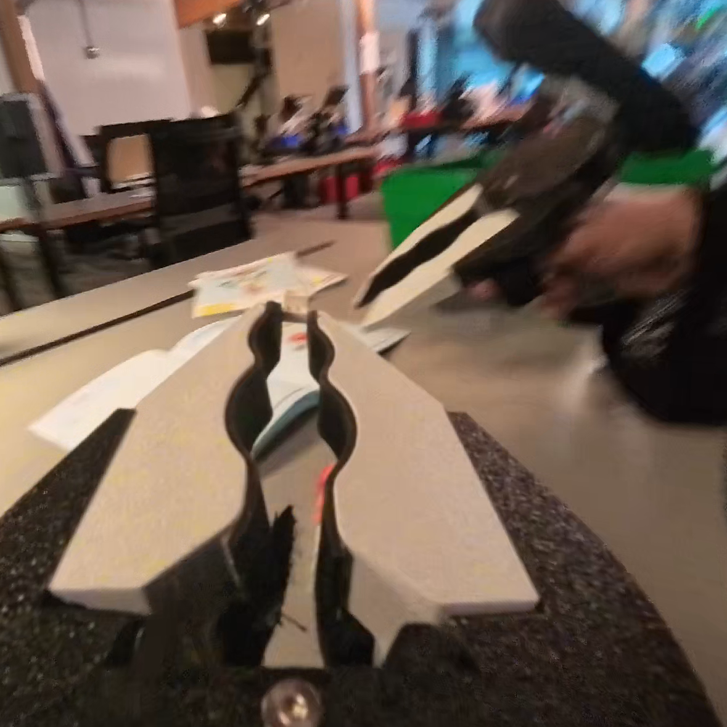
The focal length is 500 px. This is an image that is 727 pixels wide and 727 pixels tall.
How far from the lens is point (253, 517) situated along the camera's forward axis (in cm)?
7.4

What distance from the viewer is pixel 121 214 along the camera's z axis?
2.18 metres

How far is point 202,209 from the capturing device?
2219 mm

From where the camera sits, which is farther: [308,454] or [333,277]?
[333,277]

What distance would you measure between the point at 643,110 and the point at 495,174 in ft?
0.25

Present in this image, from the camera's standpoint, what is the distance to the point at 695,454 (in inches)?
11.00

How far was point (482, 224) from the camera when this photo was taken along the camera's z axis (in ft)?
0.94

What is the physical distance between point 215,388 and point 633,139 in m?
0.26

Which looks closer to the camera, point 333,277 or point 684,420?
point 684,420

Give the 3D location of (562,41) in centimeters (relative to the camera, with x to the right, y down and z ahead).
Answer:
(8.6, -14.4, 24.0)

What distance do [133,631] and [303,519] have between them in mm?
188

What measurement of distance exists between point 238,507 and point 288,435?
23.5 cm

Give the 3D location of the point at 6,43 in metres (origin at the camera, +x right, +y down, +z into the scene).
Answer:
(-3.106, -2.779, 3.879)

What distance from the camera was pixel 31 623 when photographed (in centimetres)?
5.5

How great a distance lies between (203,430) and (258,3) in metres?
3.73

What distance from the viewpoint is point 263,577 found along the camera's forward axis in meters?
0.21

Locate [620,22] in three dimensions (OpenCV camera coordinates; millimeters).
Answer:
(2436, -3344, 5362)

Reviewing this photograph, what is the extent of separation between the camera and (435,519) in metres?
0.08

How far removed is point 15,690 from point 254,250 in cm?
76.4

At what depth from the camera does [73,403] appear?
0.34m
